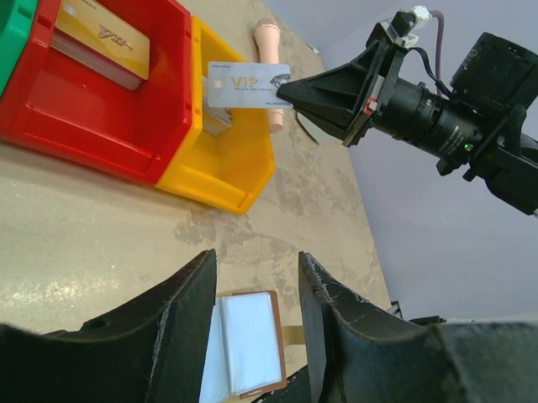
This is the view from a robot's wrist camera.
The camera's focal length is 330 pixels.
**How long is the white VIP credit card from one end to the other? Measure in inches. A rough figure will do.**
~3 inches.

